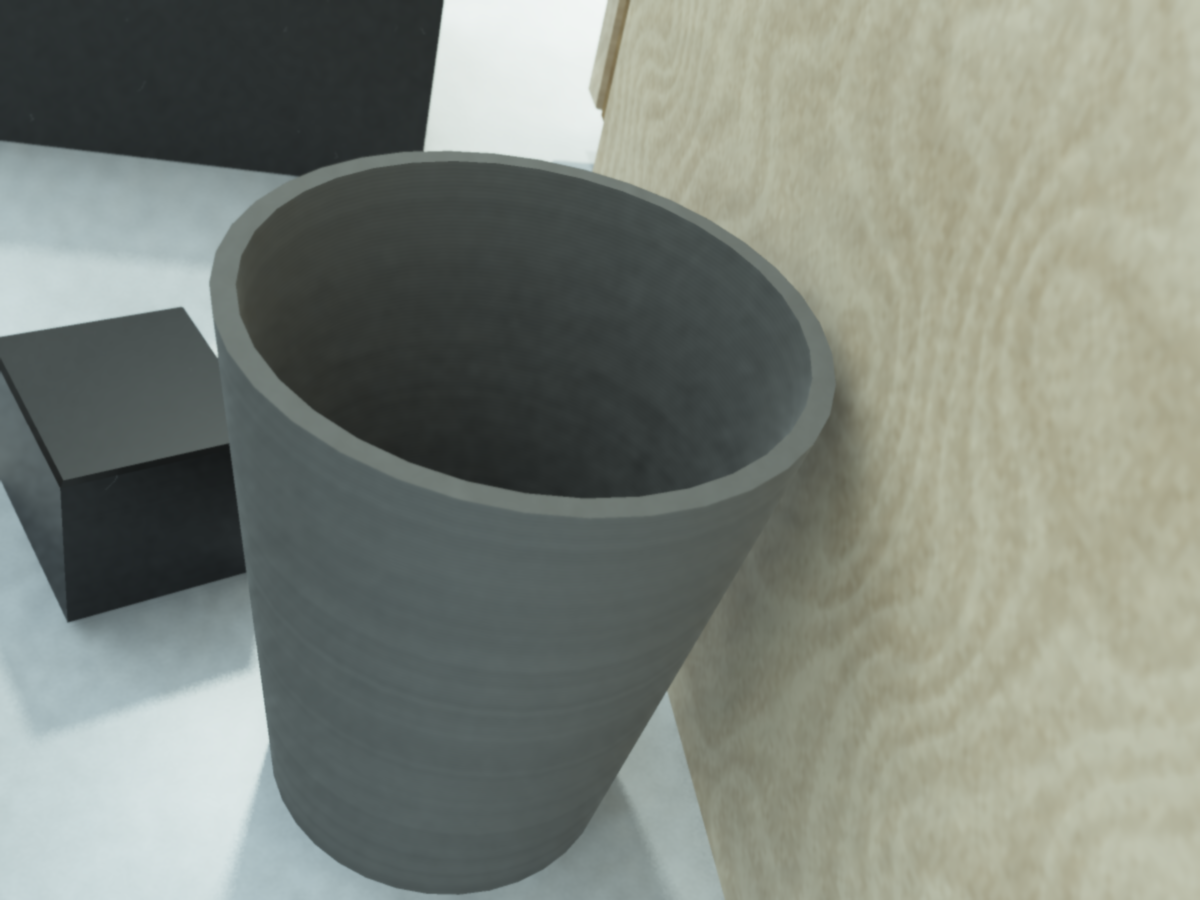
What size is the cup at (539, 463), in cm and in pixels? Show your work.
Actual size ≈ 9.9 cm
Edges: (498, 154), (587, 824)
Size in the image = sqrt((587 - 498)^2 + (824 - 154)^2) = 676 px
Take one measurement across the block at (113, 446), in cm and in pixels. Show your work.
Actual size ≈ 5.0 cm
Edges: (93, 321), (139, 602)
Size in the image = sqrt((139 - 93)^2 + (602 - 321)^2) = 285 px
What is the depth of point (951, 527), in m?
0.150
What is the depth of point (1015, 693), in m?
0.136
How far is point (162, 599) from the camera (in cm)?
23.3
